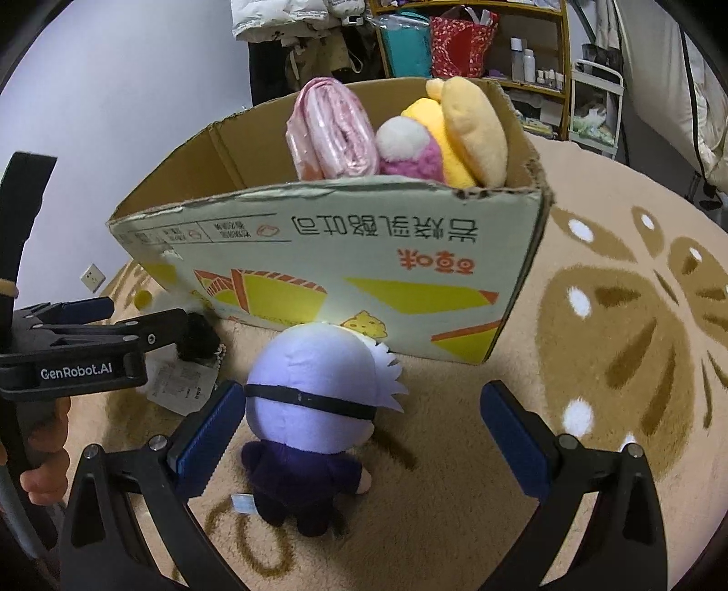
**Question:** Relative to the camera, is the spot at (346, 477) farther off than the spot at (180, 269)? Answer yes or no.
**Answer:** No

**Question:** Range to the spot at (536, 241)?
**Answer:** 6.8cm

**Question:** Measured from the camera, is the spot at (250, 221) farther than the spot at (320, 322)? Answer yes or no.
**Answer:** No

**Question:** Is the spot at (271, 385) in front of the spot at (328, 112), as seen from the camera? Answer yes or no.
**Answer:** No

